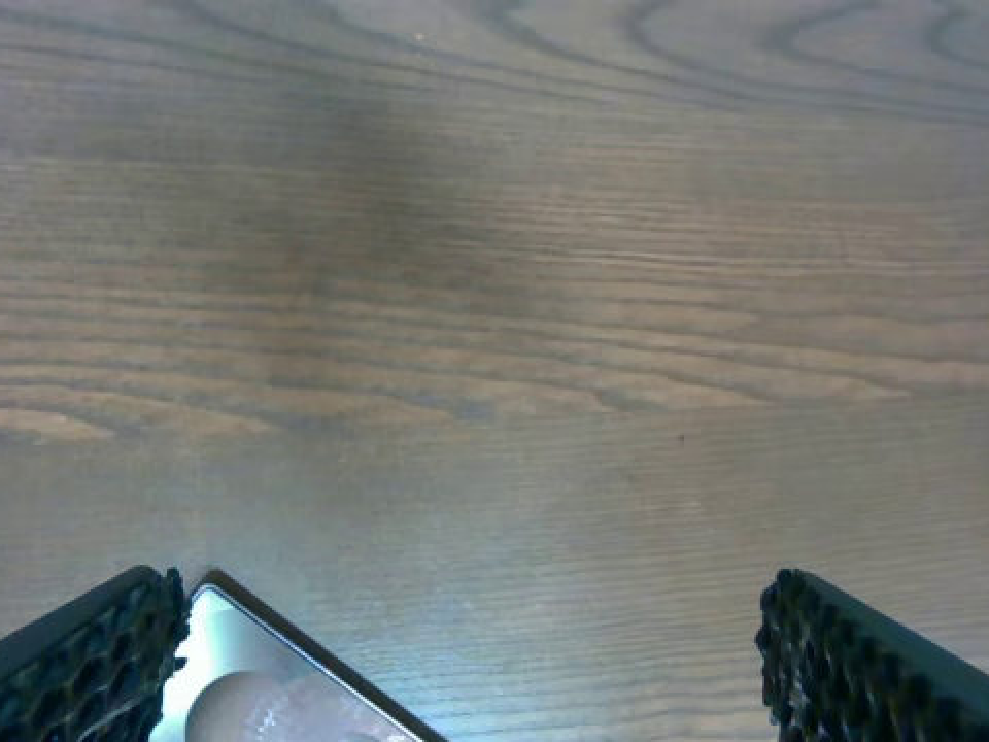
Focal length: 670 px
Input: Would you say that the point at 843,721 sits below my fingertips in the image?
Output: Yes.
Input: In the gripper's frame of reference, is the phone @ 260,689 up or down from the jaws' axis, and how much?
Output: In the gripper frame, the vertical correction needed to align with the phone @ 260,689 is 187 mm down.
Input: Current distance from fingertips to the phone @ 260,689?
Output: Distance from the claw tips to the phone @ 260,689 is estimated at 249 mm.
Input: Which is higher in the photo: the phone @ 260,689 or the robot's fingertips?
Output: The robot's fingertips are higher in the photo.
